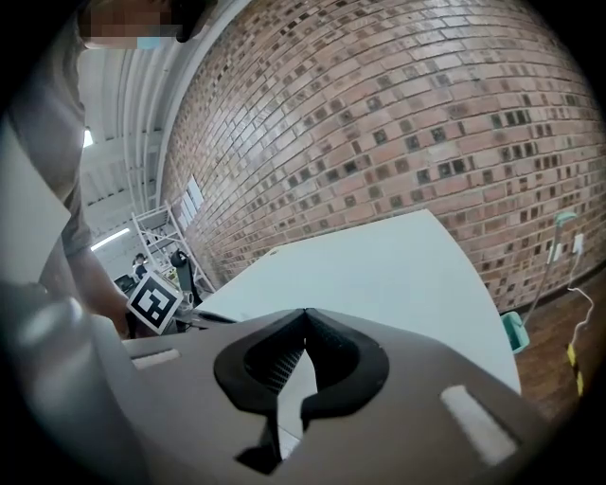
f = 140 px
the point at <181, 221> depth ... 1.744 m
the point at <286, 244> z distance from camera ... 0.822 m
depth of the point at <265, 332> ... 0.070 m
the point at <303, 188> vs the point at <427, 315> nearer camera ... the point at <427, 315>
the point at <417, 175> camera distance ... 0.386 m
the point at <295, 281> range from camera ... 0.390 m
